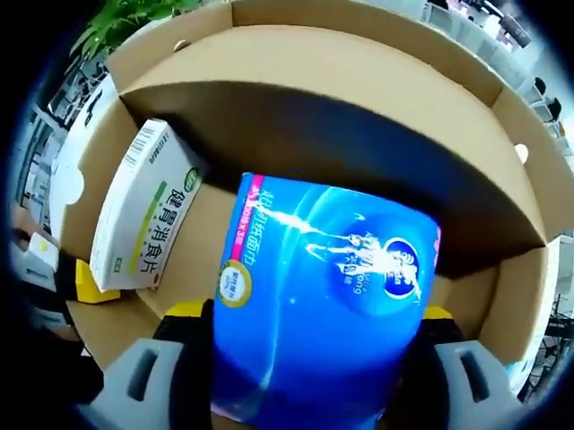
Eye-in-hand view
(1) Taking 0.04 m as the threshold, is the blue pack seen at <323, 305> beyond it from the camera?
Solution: Yes
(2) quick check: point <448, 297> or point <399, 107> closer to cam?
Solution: point <399, 107>
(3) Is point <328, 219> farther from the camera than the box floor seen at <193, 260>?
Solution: No
